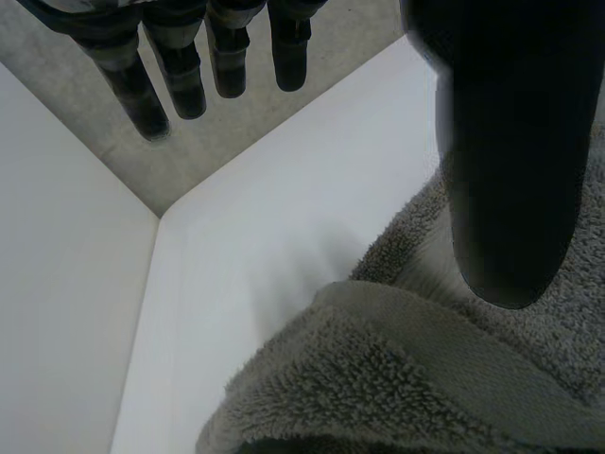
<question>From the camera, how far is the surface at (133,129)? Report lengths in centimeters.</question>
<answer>Roughly 62.2 centimeters.</answer>
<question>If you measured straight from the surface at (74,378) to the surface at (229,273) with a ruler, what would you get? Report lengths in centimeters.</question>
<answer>Roughly 16.2 centimeters.</answer>
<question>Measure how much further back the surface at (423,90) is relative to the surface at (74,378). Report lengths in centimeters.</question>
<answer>Roughly 12.7 centimeters.</answer>
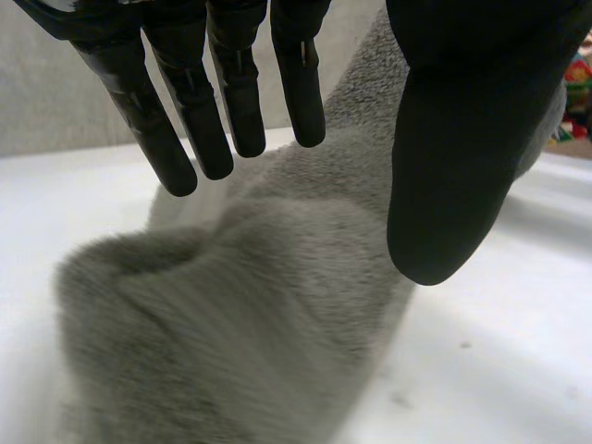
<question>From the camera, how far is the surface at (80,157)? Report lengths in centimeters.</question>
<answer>Roughly 58.7 centimeters.</answer>
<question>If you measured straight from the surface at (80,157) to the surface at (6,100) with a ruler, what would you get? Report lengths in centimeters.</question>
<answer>Roughly 13.4 centimeters.</answer>
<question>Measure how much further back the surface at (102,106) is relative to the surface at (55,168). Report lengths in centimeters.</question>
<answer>Roughly 12.2 centimeters.</answer>
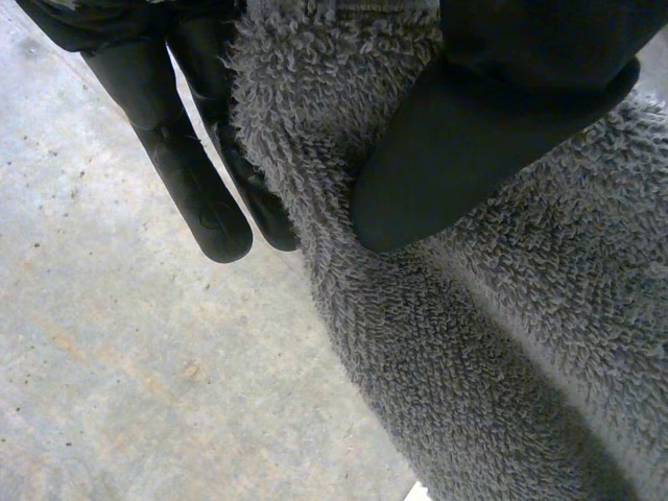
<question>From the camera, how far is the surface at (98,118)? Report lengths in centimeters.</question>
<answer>Roughly 75.4 centimeters.</answer>
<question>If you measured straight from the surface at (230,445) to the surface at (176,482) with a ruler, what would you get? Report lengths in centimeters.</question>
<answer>Roughly 9.4 centimeters.</answer>
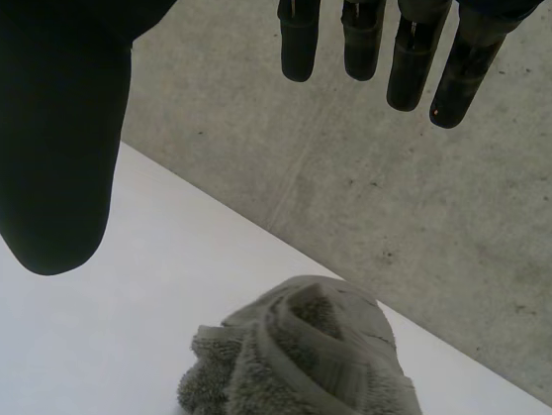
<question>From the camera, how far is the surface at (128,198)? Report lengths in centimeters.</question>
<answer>Roughly 59.6 centimeters.</answer>
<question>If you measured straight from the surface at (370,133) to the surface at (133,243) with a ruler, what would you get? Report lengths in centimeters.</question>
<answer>Roughly 39.7 centimeters.</answer>
